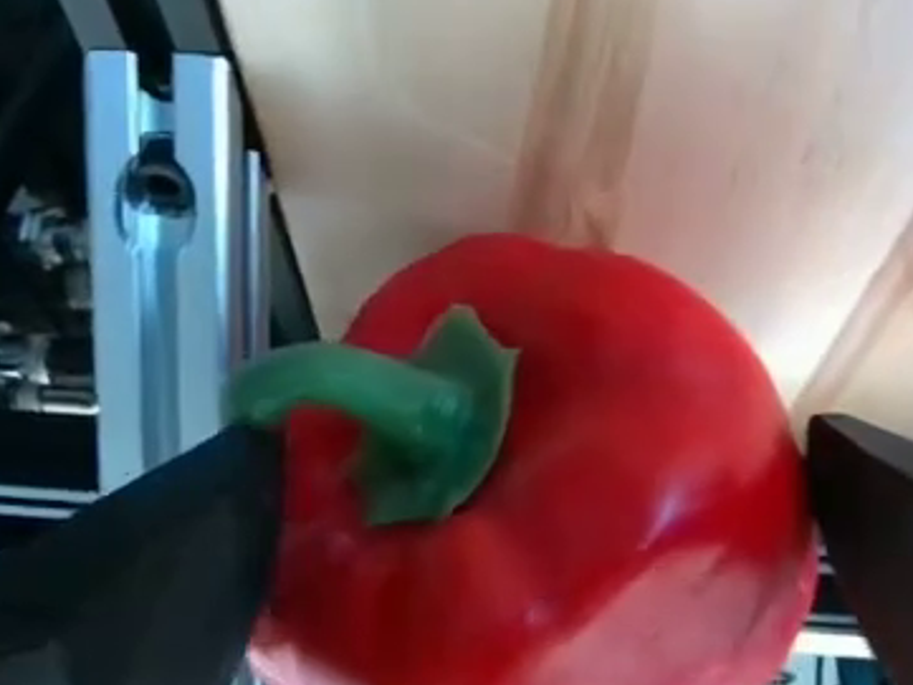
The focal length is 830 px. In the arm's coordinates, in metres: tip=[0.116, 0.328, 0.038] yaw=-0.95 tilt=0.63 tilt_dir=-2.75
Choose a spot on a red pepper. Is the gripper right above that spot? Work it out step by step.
Red pepper: at (539, 597)
Spot straight below the gripper: (596, 228)
Error right in the picture ≈ -0.002 m
Error up in the picture ≈ 0.020 m, ignoring height (the point only appears below the landing spot because of the viewpoint)
Picture right, in the arm's axes = (cos(yaw), sin(yaw)) = (cos(-0.95), sin(-0.95)) = (0.582, -0.813)
Picture up, in the arm's axes = (-sin(yaw), cos(yaw)) = (0.813, 0.582)
Move = error right · picture right + error up · picture up = -0.002 · (0.582, -0.813) + 0.020 · (0.813, 0.582) = (0.015, 0.013) m
New position = tip + move = (0.116, 0.328) + (0.015, 0.013) = (0.131, 0.341) m
Length of the move = √(0.015² + 0.013²) = 0.01985 m
Lined up (within 0.02 m)? 0.01985 < 0.02, so yes
